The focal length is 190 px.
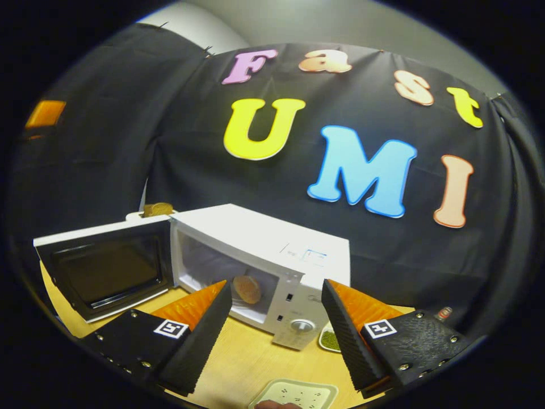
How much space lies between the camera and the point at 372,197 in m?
0.52

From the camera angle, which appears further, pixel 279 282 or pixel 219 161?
pixel 219 161

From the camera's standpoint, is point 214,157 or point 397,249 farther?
point 214,157

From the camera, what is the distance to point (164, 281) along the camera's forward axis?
381 mm

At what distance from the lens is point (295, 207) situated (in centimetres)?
61.4

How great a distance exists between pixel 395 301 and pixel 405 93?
0.90 meters

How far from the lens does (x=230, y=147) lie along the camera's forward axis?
0.68m

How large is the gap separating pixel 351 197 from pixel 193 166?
656 mm

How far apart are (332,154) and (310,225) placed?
28.0 centimetres

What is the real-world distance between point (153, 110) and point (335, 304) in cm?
111.6

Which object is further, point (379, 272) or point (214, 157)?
point (214, 157)

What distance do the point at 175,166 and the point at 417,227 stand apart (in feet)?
3.31

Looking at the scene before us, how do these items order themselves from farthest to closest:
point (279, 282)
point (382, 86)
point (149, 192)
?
point (149, 192), point (382, 86), point (279, 282)

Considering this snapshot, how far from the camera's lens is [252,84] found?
2.073 feet

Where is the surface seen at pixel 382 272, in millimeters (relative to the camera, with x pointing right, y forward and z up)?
(380, 500, -267)

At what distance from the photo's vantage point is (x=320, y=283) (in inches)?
9.54

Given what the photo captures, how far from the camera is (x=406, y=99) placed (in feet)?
1.38

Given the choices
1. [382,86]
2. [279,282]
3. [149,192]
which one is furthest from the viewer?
[149,192]

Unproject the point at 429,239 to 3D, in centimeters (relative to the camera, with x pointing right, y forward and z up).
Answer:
(53.1, 43.1, -13.1)

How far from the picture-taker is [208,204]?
2.428ft

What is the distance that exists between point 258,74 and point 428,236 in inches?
39.66

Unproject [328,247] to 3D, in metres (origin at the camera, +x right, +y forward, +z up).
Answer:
(0.133, 0.403, -0.115)

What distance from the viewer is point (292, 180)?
610 mm
